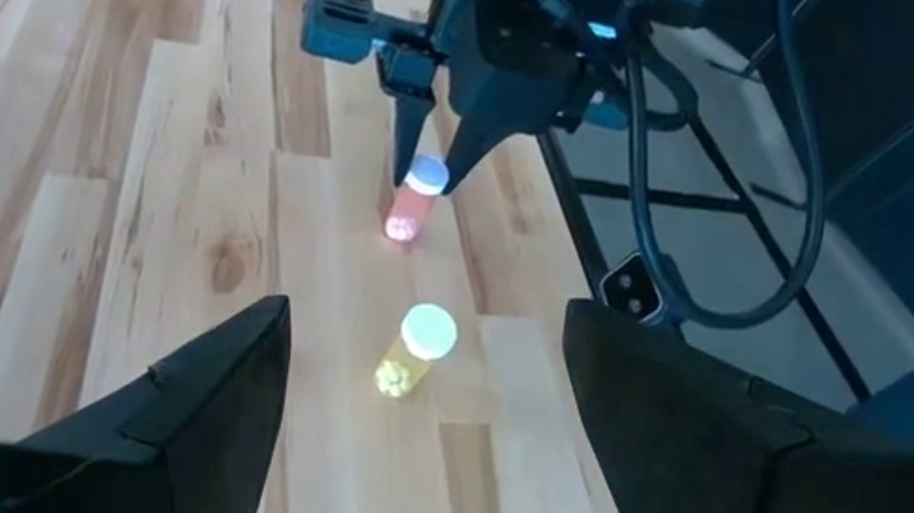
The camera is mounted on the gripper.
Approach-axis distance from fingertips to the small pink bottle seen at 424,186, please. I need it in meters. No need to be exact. Moving straight along its axis, the tool tip reaches the level of the small pink bottle seen at 424,186 after 0.25 m.
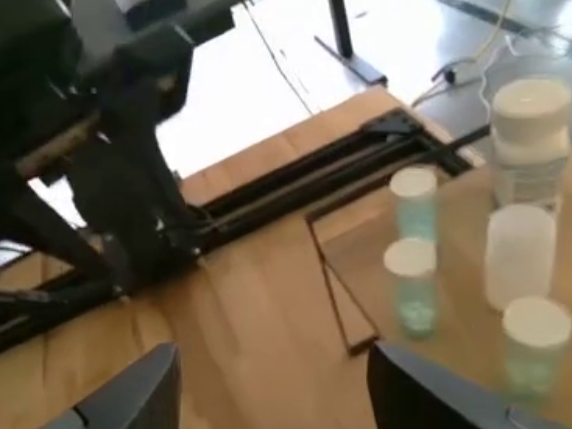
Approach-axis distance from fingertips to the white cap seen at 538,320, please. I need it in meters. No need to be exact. Moving straight along its axis, the tool tip reaches the level of the white cap seen at 538,320 after 0.11 m.
